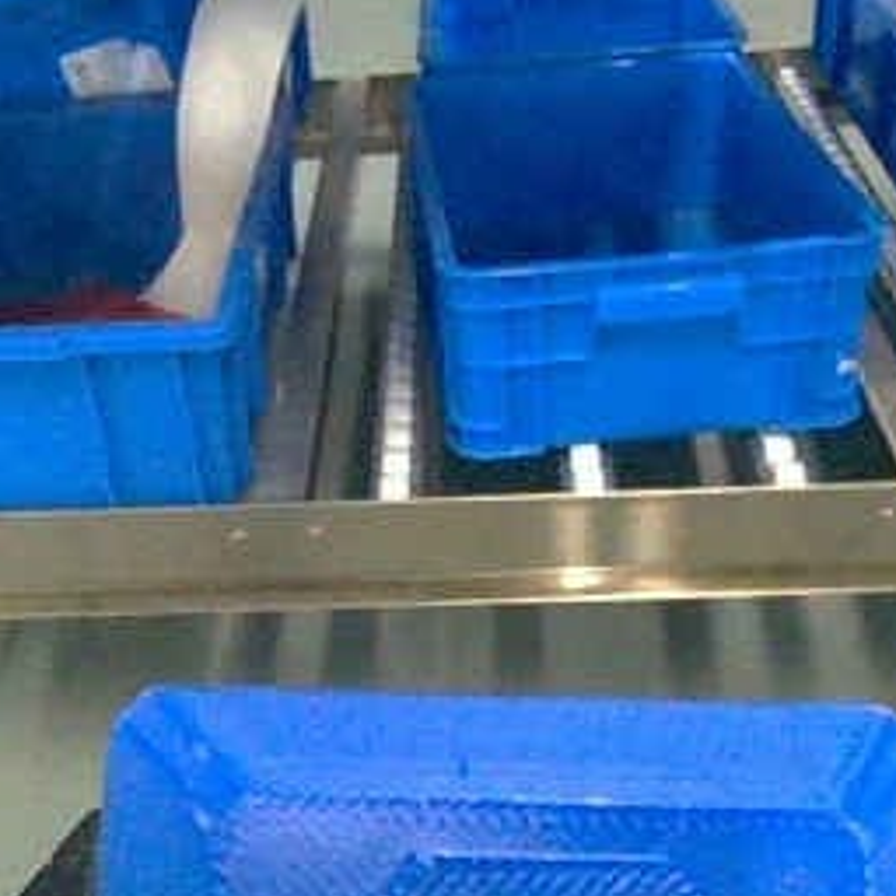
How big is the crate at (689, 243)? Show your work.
Physical size ~ 32.9 cm
Edge pixels: (426, 269), (882, 224)
Apparent size = sqrt((882 - 426)**2 + (269 - 224)**2) = 458 px
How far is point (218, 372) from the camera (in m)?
0.983
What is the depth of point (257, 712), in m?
0.073
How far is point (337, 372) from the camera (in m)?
1.287
